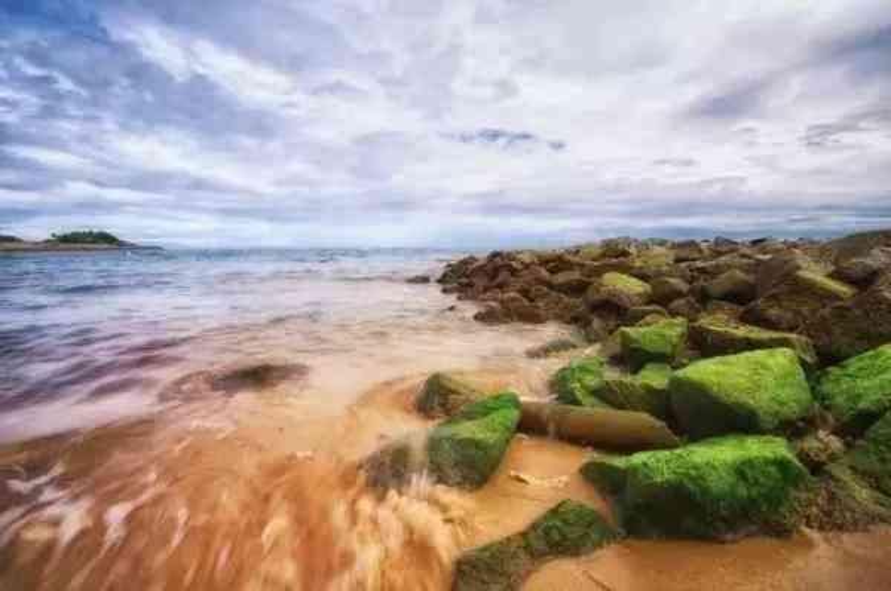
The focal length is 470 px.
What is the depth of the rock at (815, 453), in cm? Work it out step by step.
Edges: (798, 458), (842, 439)
Real size ≈ 25.8 cm
Size in pixels = sqrt((842 - 798)^2 + (458 - 439)^2) = 48 px
Depth = focal length * real size / size in pixels = 470 * 25.8 / 48 = 252.6 cm
